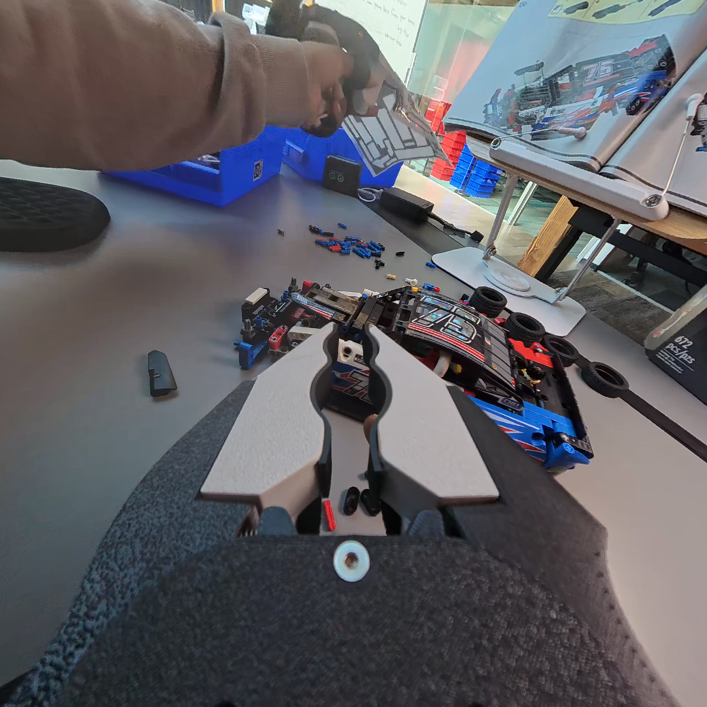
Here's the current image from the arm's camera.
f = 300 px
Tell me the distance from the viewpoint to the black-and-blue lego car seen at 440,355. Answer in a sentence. From the lens, the black-and-blue lego car seen at 440,355 is about 20.4 cm away.
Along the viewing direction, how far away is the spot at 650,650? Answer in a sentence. The range from the camera to the spot at 650,650 is 15.8 cm.
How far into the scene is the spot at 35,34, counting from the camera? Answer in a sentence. From where the picture was taken, the spot at 35,34 is about 21.0 cm away.
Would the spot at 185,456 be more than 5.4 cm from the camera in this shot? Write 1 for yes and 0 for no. 1
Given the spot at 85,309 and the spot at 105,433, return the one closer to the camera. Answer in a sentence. Measured from the camera, the closer of the spot at 85,309 and the spot at 105,433 is the spot at 105,433.
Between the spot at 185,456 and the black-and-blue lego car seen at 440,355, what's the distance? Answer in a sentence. The Euclidean distance from the spot at 185,456 to the black-and-blue lego car seen at 440,355 measures 16.8 cm.
